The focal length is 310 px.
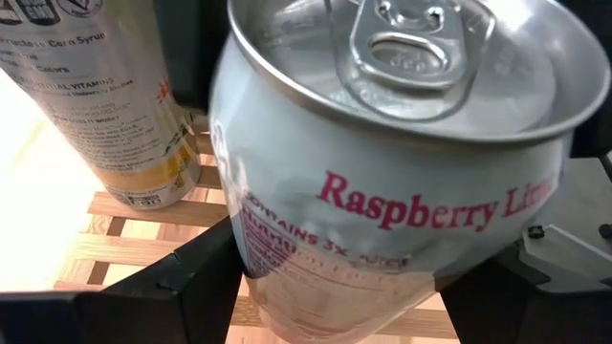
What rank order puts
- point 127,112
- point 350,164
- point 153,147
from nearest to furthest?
point 350,164 < point 127,112 < point 153,147

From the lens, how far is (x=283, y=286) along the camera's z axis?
78 mm

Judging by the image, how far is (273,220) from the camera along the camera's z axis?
0.203ft

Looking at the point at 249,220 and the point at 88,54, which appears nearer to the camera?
the point at 249,220

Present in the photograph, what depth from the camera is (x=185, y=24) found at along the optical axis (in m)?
0.05

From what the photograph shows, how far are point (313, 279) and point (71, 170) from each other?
0.40m

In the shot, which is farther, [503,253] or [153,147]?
[153,147]

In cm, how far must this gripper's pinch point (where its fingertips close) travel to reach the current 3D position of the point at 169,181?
10.7

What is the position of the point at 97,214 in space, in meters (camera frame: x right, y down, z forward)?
(-0.121, 0.023, 0.176)

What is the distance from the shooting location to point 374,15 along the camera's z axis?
66 millimetres

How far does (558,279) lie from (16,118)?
20.95 inches

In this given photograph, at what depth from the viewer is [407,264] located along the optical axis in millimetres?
61

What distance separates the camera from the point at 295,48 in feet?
0.20

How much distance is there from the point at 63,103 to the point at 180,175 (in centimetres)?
7.0

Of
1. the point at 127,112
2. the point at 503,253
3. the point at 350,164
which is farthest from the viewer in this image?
the point at 127,112

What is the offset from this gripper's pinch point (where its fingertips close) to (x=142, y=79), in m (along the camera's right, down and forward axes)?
(-0.073, -0.055, 0.007)

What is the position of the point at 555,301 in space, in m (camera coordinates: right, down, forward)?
(0.045, 0.023, 0.055)

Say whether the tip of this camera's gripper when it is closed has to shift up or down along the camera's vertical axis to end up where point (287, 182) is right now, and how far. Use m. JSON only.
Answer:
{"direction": "up", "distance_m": 0.018}

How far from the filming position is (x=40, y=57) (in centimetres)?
9.5

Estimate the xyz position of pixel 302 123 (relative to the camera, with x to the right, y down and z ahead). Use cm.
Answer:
(-0.1, -0.8, 5.1)

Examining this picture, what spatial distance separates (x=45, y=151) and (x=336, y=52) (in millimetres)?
443

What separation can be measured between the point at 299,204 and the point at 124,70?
9.2 cm

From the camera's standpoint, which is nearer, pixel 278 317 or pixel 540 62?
pixel 540 62

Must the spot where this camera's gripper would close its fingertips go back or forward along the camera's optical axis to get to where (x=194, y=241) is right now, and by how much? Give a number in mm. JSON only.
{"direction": "back", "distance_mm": 27}

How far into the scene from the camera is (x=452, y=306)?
8.7 cm

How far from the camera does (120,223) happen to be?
6.96 inches
